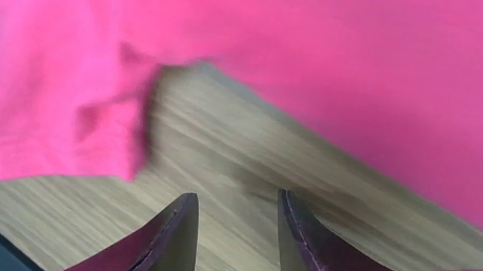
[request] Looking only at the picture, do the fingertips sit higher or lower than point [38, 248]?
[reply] higher
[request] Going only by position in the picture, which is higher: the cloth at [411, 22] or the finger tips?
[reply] the cloth at [411, 22]
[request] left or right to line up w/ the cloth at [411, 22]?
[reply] right
